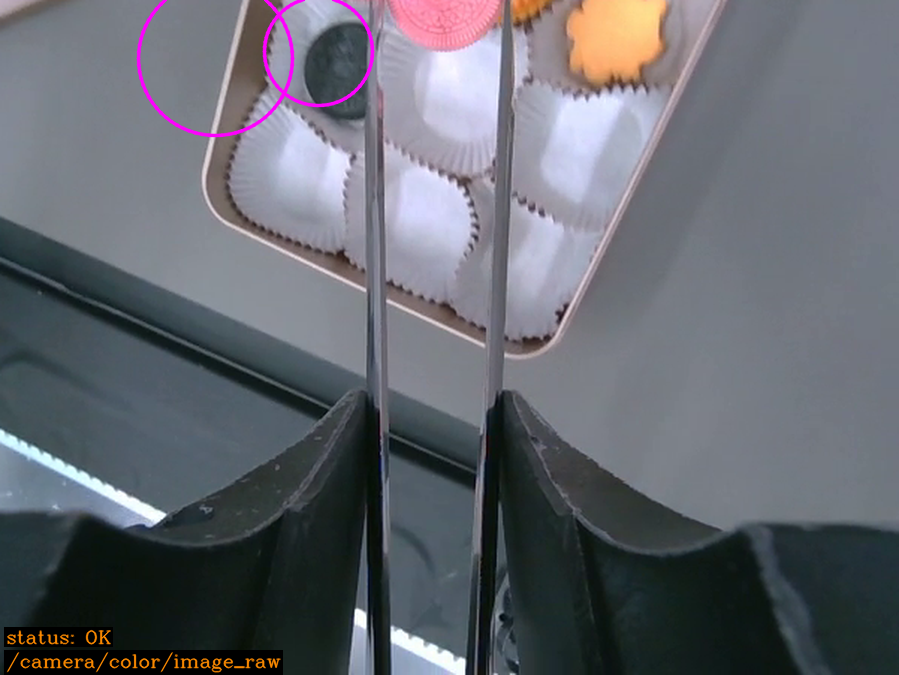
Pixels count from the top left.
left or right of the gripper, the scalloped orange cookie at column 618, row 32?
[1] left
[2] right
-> 2
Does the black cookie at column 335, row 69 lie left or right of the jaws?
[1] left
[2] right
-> 1
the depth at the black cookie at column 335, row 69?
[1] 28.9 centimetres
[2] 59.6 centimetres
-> 1
